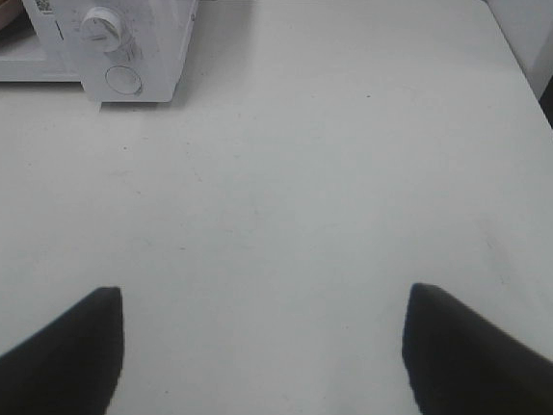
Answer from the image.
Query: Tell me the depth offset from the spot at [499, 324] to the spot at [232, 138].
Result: 0.135 meters
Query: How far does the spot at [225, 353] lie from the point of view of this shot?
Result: 0.358 meters
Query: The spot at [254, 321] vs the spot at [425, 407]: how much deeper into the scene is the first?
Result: 0.262 meters
